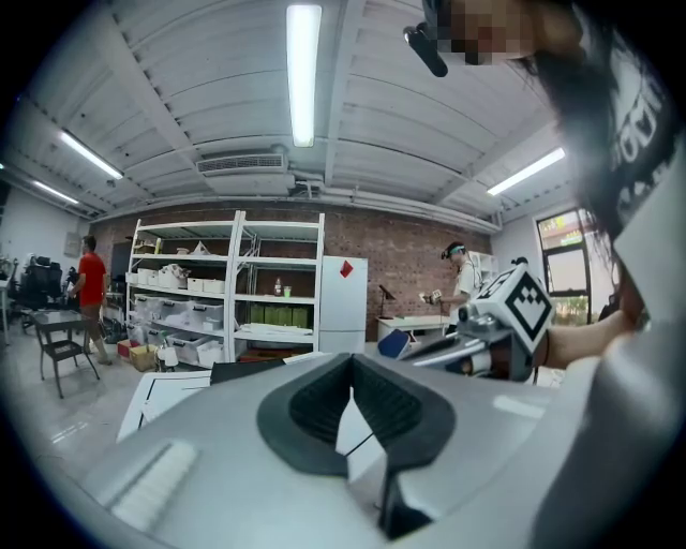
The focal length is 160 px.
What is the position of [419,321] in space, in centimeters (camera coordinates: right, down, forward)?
(110.5, 70.7, 226.0)

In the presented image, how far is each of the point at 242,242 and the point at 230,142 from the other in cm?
144.9

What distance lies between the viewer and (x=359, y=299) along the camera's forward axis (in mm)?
1858

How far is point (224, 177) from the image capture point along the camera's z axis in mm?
1769

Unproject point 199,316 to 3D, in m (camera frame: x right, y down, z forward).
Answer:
(-1.674, 0.491, 1.455)

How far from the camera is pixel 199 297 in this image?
174.7cm

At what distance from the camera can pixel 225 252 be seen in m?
2.216

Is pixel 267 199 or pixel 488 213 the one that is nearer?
pixel 267 199

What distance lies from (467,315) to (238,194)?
10.273 feet

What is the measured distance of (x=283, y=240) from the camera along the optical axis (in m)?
2.325

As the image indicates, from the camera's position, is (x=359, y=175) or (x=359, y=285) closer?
(x=359, y=285)

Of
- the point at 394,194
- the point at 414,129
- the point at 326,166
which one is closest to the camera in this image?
the point at 414,129

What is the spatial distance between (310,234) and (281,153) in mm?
1068

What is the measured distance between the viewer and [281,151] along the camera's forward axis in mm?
1391

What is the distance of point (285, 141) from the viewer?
1621mm

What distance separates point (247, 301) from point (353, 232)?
194.1 centimetres

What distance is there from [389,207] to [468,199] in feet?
5.673

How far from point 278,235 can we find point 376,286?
1.681m

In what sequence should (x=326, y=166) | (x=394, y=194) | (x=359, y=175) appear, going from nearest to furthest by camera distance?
(x=326, y=166) < (x=359, y=175) < (x=394, y=194)

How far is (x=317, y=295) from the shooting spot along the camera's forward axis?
67.49 inches

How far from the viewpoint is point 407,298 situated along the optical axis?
2627 millimetres

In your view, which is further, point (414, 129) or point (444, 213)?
point (444, 213)

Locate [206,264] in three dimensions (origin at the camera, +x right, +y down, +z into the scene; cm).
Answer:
(-209.4, -14.8, 198.8)
